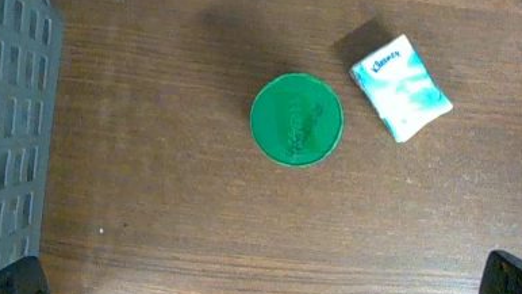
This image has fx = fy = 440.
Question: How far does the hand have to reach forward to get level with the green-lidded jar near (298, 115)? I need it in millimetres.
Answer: That'd be 210 millimetres.

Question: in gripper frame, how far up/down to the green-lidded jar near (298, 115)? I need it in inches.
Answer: Move the gripper 2.4 inches down.

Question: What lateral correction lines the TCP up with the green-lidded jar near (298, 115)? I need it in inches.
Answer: Something like 0.9 inches right.

